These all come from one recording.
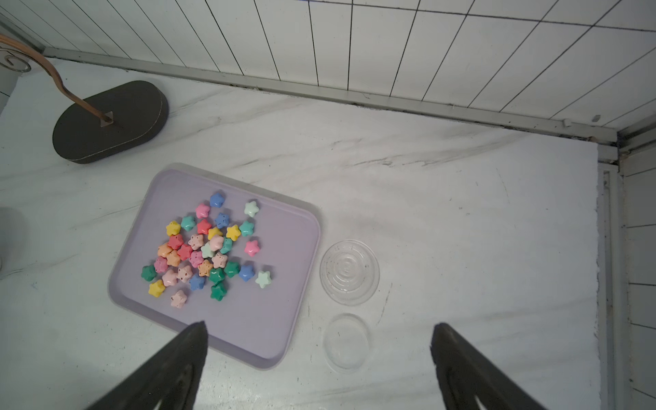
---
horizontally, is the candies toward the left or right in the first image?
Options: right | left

left

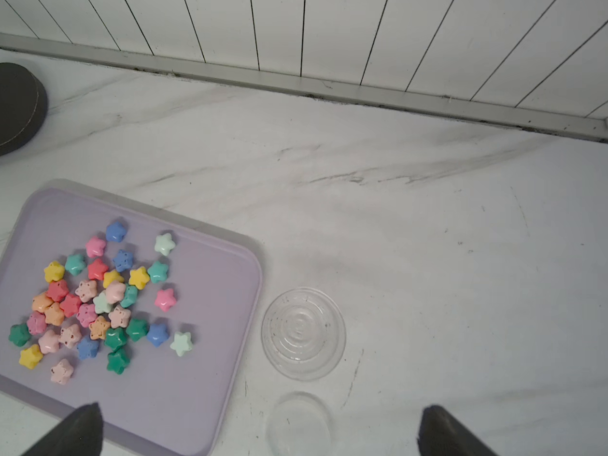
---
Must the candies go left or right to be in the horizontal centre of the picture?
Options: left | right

right

